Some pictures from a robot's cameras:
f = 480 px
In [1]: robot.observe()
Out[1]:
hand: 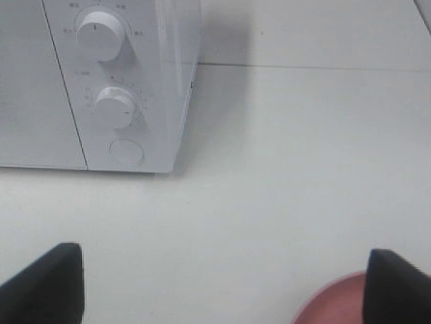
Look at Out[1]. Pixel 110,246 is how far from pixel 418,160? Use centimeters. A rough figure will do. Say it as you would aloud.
thirty-six centimetres
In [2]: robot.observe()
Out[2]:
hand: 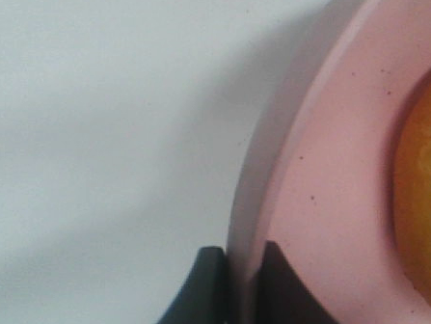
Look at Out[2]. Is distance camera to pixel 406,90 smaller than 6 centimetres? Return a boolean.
false
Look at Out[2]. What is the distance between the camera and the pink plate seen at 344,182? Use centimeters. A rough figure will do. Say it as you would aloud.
fourteen centimetres
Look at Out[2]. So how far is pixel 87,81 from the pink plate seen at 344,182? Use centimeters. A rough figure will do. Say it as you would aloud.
thirteen centimetres
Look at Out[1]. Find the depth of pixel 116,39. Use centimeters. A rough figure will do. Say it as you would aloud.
thirty-nine centimetres
